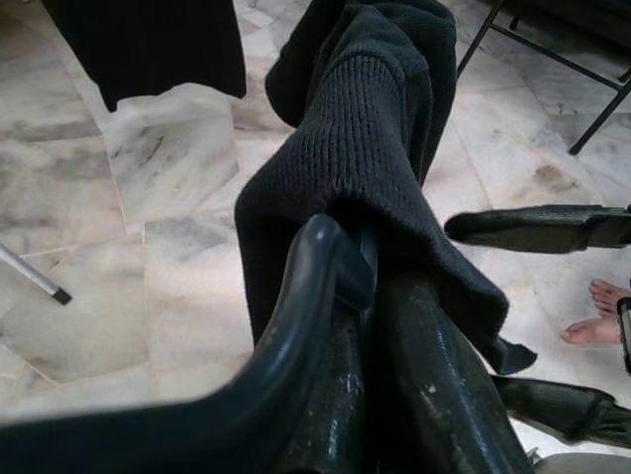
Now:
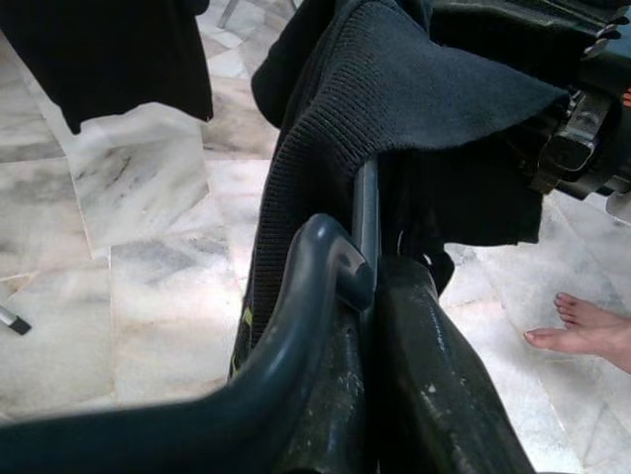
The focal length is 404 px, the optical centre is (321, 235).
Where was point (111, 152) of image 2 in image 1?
[145, 131]
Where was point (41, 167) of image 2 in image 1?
[79, 145]
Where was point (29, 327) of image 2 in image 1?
[70, 298]
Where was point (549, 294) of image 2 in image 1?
[584, 280]
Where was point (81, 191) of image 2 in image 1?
[117, 169]
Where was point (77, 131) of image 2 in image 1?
[114, 109]
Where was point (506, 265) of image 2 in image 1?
hidden
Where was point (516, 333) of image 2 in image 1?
[548, 321]
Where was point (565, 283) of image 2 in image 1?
[601, 268]
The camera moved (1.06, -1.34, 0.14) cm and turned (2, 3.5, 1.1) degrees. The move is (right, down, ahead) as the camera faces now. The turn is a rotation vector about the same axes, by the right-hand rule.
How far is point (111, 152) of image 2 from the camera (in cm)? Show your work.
Same point in image 1: (145, 131)
Lens distortion: small
Without the rotation = (145, 131) rotated by (-2, -3.5, -1.1) degrees = (115, 147)
Disparity in y = 147 - 152 = -5 px, too small to triangulate
Estimated depth ≈ 109.5 cm
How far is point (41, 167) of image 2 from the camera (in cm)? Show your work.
Same point in image 1: (79, 145)
Lens distortion: small
Without the rotation = (79, 145) rotated by (-2, -3.5, -1.1) degrees = (44, 161)
Disparity in y = 161 - 167 = -6 px, too small to triangulate
Estimated depth ≈ 104.7 cm
